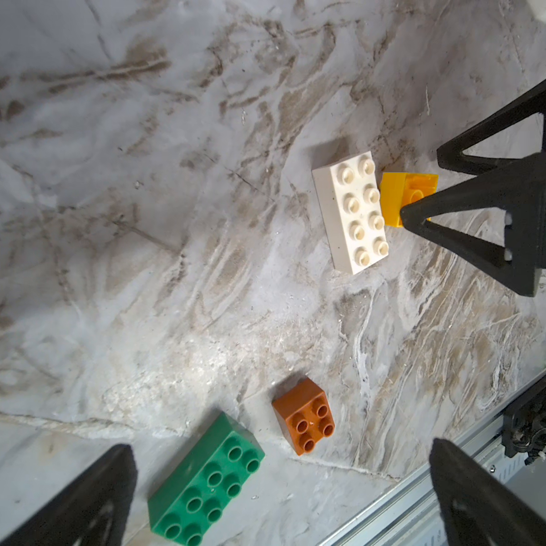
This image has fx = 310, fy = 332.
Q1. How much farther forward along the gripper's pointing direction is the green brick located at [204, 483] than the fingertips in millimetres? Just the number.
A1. 45

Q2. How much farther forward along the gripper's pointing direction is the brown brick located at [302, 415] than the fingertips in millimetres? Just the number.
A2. 79

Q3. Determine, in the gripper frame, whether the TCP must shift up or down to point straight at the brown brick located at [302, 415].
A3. down

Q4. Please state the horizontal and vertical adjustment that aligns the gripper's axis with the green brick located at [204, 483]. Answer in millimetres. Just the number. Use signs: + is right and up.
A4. (-44, -85)

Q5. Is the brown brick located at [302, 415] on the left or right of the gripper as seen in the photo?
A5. right

